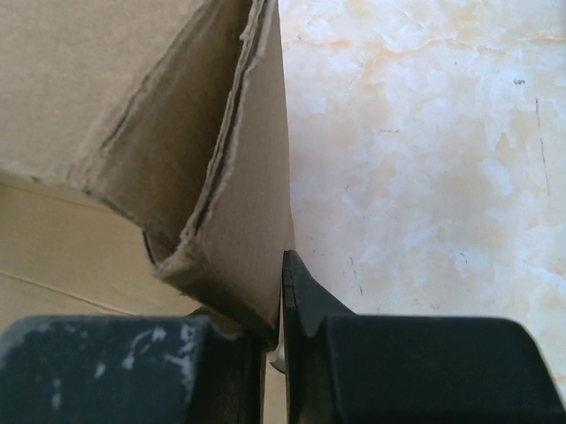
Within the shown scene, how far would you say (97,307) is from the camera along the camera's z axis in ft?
0.743

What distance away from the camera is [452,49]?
242mm

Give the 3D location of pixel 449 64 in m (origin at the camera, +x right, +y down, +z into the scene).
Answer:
(0.116, -0.105, 0.239)

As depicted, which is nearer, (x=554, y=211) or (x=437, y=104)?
(x=554, y=211)

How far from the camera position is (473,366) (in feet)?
0.102

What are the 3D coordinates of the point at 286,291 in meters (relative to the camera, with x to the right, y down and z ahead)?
(0.001, 0.022, 0.099)

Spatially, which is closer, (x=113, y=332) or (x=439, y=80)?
(x=113, y=332)

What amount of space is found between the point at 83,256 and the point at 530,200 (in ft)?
0.964

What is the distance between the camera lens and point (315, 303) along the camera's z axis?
8.9 cm

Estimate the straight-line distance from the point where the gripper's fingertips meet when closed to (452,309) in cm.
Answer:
12.2

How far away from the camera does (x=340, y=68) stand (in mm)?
249

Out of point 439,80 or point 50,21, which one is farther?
point 439,80

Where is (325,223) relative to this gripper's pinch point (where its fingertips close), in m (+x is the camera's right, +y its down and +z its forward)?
(0.031, -0.015, 0.076)

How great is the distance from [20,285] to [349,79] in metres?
0.272

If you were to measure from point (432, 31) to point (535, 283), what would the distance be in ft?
0.599

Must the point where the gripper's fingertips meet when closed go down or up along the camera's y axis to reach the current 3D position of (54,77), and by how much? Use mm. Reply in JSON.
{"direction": "up", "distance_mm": 46}

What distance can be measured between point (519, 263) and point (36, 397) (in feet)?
0.784

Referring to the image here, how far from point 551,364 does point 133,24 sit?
9.77 inches

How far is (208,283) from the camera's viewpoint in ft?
0.208

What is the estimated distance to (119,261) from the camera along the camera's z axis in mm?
232

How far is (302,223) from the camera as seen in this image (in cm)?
22.6

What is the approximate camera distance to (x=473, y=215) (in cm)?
21.4

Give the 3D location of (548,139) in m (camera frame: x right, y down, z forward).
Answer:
(0.170, -0.048, 0.219)

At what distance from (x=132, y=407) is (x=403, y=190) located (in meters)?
0.217

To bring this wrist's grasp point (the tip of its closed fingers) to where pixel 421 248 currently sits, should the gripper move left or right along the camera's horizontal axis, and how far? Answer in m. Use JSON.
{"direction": "right", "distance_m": 0.089}

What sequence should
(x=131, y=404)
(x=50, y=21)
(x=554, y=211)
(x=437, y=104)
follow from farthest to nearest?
(x=437, y=104)
(x=554, y=211)
(x=50, y=21)
(x=131, y=404)

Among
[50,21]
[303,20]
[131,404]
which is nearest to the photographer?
[131,404]
